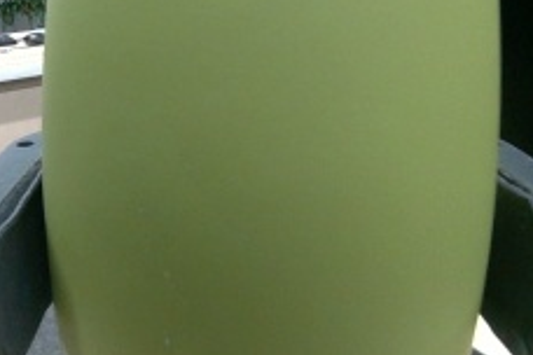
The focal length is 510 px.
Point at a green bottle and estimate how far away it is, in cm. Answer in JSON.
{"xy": [270, 127], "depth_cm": 5.5}
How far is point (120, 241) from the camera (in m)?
0.063
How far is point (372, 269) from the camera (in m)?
0.059
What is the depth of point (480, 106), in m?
0.062
